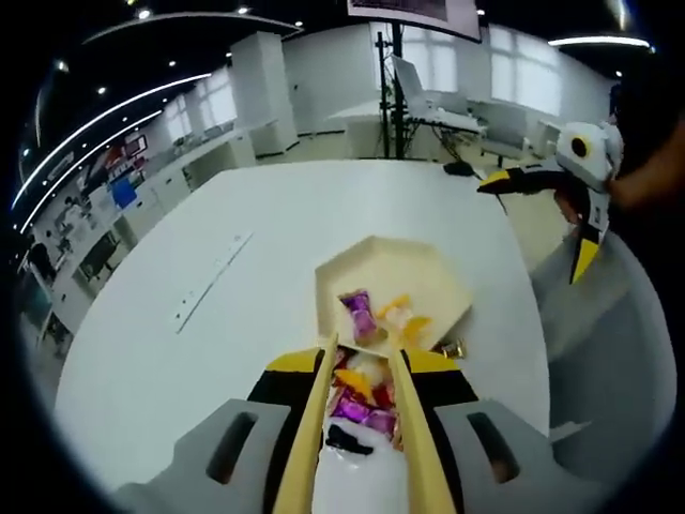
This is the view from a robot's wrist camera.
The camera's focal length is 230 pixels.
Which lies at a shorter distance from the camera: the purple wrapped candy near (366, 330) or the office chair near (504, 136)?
the purple wrapped candy
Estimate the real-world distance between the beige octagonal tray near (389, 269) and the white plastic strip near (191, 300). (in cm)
38.3 cm
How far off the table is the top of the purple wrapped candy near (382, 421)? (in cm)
1.8 cm
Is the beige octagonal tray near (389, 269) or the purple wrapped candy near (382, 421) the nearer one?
the purple wrapped candy
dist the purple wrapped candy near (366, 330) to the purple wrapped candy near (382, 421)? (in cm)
11.2 cm
